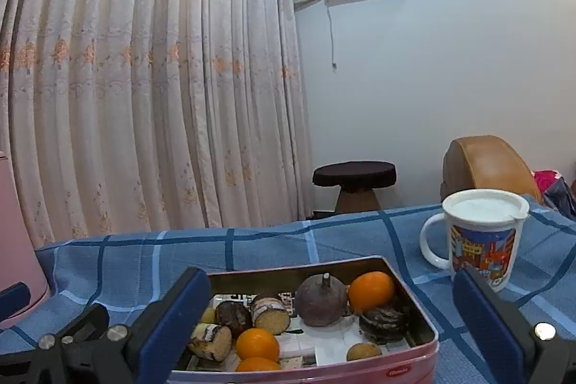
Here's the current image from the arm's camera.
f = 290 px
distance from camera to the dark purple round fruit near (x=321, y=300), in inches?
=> Approximately 9.9 inches
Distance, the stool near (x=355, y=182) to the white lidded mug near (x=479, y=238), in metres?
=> Approximately 1.798 metres
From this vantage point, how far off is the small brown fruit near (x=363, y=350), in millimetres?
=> Approximately 199 millimetres
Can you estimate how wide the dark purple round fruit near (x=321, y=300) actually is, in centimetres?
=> Approximately 5.1 centimetres
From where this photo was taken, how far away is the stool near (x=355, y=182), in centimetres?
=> Approximately 205.3 centimetres
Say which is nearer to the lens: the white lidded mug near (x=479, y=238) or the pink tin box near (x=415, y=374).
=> The pink tin box
